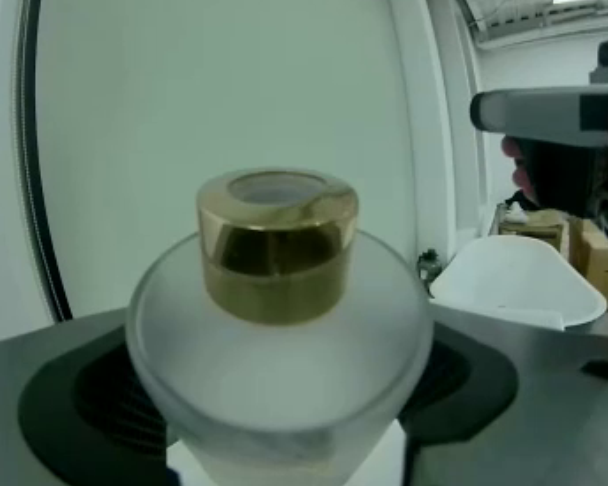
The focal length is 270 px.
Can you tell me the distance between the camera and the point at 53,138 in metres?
0.274

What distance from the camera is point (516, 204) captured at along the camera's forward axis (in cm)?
200.5

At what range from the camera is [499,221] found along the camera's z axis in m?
1.830

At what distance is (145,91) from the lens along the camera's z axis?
1.183ft

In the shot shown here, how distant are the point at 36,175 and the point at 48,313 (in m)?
0.203

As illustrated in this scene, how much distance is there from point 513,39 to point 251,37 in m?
4.543

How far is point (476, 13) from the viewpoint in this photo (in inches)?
82.26

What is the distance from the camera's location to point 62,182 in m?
0.299

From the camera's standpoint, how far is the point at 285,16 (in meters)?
0.556

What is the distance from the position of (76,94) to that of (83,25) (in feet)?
0.406

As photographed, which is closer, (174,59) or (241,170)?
(174,59)

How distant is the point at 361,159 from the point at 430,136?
600 mm

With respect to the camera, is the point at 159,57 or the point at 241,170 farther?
the point at 241,170

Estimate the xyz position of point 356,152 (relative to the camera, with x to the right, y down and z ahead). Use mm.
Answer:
(186, -307, 882)

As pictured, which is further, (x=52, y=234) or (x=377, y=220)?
(x=377, y=220)

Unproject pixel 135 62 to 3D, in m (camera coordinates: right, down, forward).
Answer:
(-0.290, -0.296, 0.332)

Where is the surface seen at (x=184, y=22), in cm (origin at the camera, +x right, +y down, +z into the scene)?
(-23.2, -42.3, 37.2)

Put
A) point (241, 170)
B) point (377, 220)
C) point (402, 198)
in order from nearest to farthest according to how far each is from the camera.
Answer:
point (241, 170) → point (377, 220) → point (402, 198)

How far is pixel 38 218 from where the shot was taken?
0.920ft

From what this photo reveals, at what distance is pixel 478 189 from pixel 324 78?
6.230ft

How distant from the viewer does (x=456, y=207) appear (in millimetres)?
2124

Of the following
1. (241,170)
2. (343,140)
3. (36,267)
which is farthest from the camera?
(343,140)

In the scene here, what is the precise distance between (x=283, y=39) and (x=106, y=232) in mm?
622
